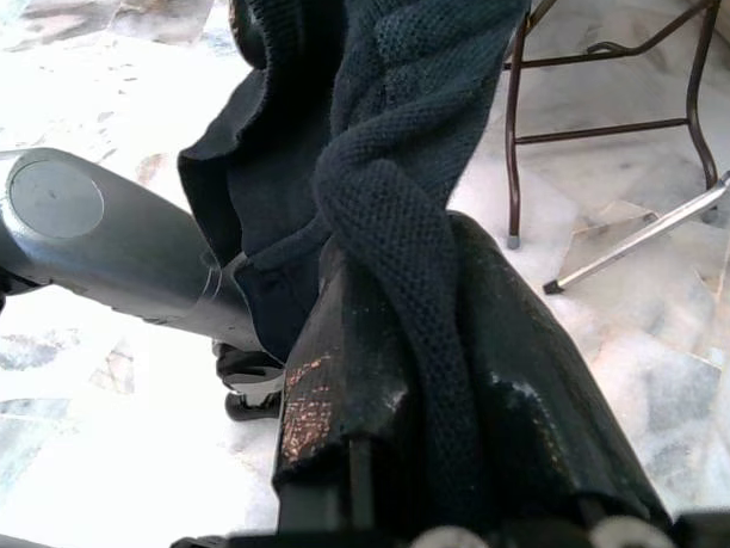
Going by depth from the camera, is the point at <425, 84> the nearer one relative to the point at <146, 272>? Yes.
Going by depth from the camera, is the point at <408, 134> the nearer one relative to the point at <217, 503>? Yes.
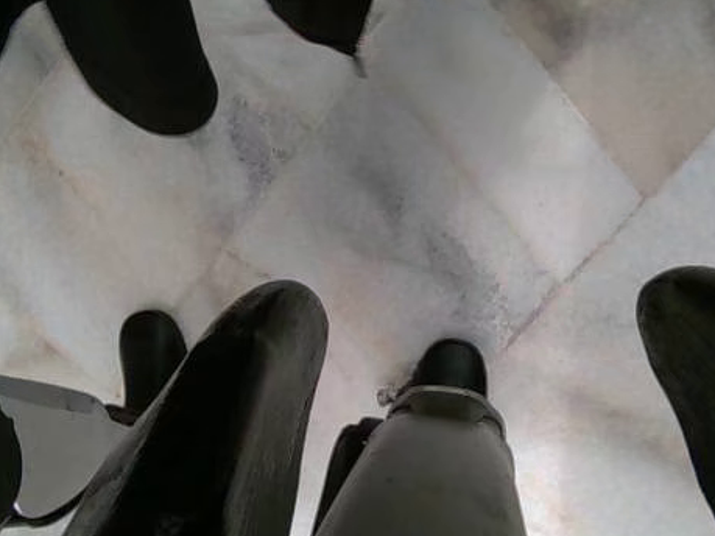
Going by depth from the camera, is the point at <393, 257> the nearer one relative to the point at <239, 370>? No.
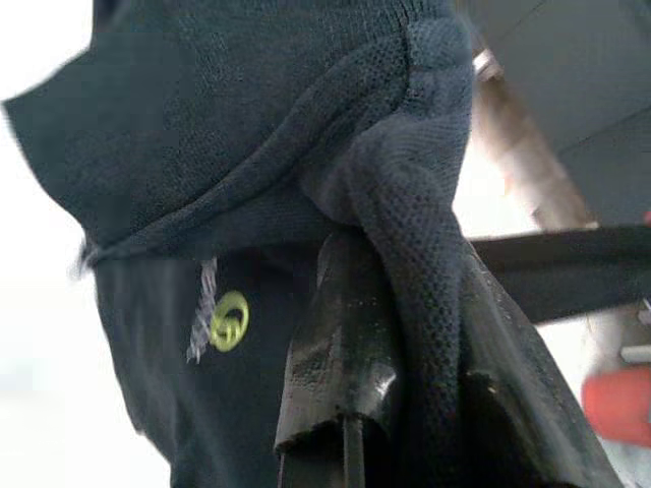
Going by depth from the camera, is the point at <281, 233> the nearer one relative to the point at <498, 309>? No.
